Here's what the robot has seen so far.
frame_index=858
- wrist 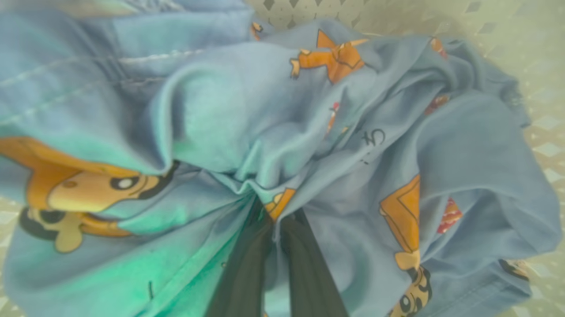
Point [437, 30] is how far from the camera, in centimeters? Approximately 13.7 centimeters.
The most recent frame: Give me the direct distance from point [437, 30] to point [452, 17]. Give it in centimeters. Best guess: 1.2 centimeters.
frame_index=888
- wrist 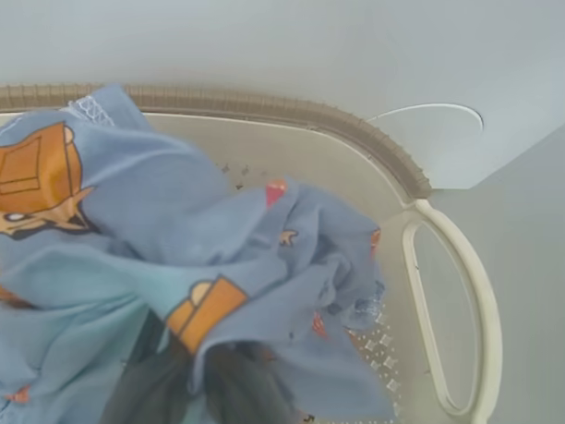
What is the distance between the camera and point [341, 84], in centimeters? Approximately 23.9 centimeters.
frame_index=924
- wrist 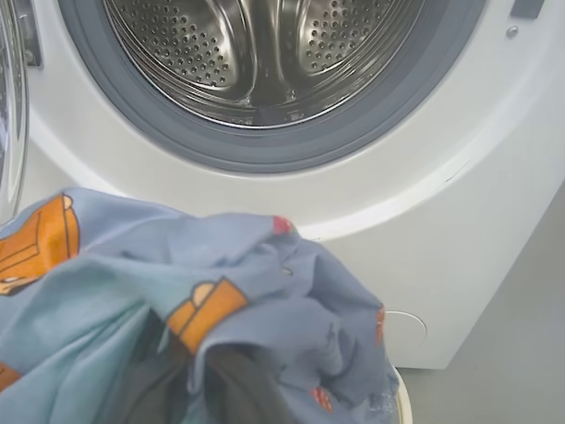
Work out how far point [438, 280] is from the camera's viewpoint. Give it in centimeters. 51.6 centimeters, roughly.
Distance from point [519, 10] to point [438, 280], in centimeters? That's roughly 26.8 centimeters.
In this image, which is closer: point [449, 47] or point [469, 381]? The closer one is point [449, 47].
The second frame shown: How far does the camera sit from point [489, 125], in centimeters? I'd estimate 30.7 centimeters.
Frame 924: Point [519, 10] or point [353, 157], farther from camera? Point [353, 157].
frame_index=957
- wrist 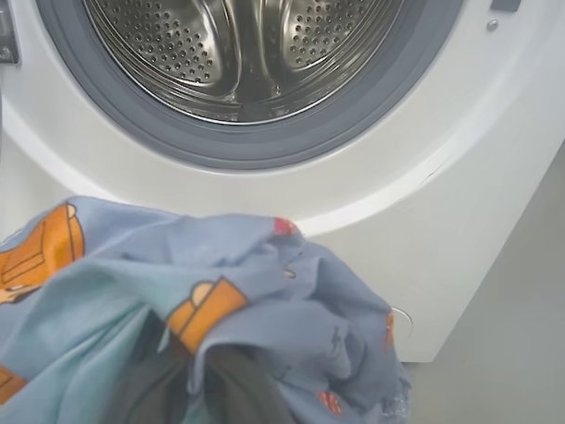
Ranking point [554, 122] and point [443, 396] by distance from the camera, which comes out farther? Probably point [443, 396].
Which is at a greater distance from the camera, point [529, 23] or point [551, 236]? I'd go with point [551, 236].
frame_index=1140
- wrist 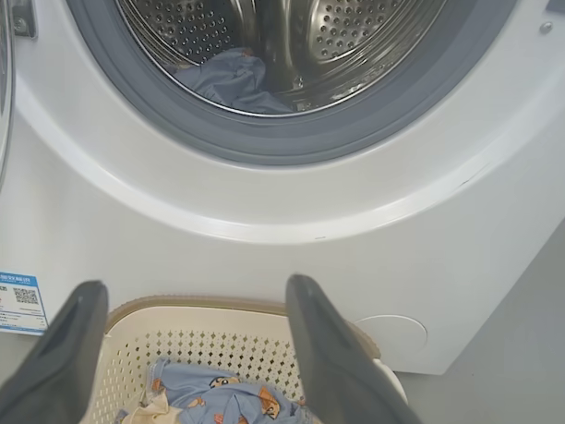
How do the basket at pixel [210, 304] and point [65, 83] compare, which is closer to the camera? Point [65, 83].
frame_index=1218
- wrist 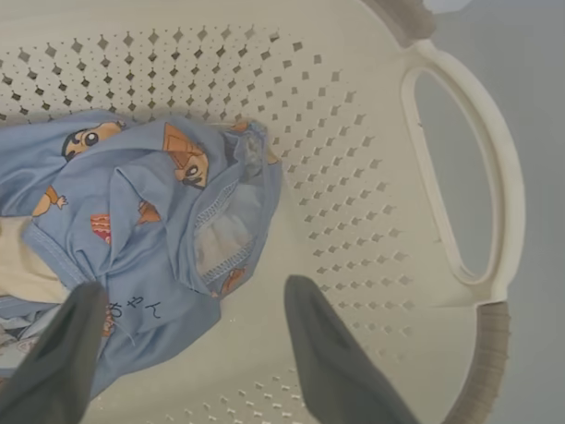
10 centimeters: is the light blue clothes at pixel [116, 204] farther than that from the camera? Yes
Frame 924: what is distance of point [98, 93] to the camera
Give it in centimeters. Somewhere near 36.8 centimeters.
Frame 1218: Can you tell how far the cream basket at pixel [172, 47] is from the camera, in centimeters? It's about 22.8 centimeters away.
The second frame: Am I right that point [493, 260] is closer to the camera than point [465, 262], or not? No
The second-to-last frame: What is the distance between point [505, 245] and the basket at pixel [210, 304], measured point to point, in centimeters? approx 29.1 centimeters
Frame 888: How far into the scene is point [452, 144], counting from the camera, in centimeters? It's 32.2 centimeters away.
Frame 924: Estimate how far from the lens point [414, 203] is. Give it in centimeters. Approximately 45.0 centimeters.
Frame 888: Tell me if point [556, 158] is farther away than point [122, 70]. Yes
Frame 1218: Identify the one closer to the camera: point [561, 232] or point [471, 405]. Point [471, 405], by the look of it.
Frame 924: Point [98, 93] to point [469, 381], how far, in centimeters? Approximately 57.4 centimeters.
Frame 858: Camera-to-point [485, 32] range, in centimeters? It's about 13.9 centimeters away.
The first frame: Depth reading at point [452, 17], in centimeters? Somewhere near 13.4 centimeters.
